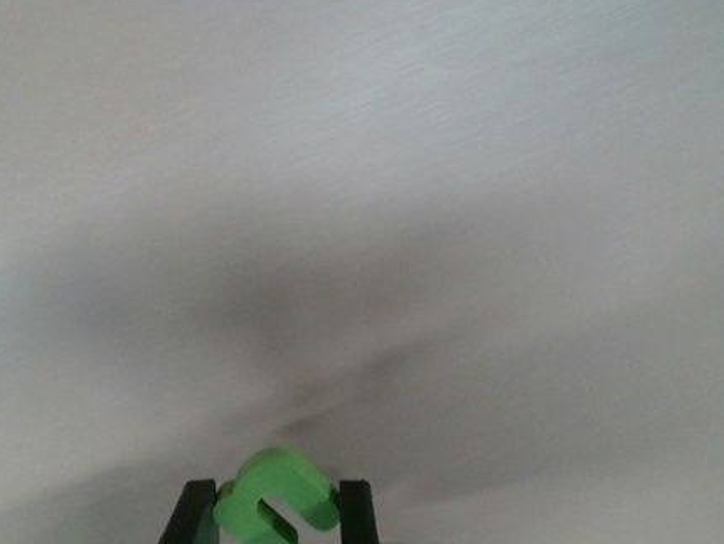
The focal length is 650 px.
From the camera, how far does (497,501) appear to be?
6.91 inches

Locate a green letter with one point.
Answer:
(275, 507)

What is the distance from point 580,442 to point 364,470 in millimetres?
57

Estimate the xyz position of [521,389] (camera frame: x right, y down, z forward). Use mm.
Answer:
(41, 31, 171)

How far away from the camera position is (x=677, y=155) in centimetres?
16.3

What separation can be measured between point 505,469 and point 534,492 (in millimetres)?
10

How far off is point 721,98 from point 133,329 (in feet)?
0.514

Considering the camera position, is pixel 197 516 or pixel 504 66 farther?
pixel 504 66

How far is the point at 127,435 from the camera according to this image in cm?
17.2

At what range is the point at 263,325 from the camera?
168mm

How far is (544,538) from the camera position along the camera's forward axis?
177 millimetres

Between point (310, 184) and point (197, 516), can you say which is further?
point (310, 184)

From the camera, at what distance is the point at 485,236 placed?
16.5cm

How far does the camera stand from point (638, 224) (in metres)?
0.165

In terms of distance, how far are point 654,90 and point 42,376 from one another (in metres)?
0.171

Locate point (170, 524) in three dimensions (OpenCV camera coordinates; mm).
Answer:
(-40, 53, 134)

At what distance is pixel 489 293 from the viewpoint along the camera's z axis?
0.167 m
